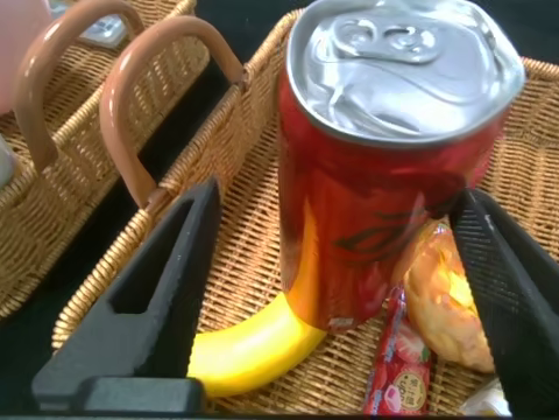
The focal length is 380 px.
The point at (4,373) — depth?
about 23.7 centimeters

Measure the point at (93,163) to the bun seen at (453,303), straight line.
about 25.7 centimeters

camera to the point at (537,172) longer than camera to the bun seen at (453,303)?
yes

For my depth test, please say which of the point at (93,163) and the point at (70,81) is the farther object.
the point at (70,81)

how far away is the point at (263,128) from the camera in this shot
about 31.6 centimeters

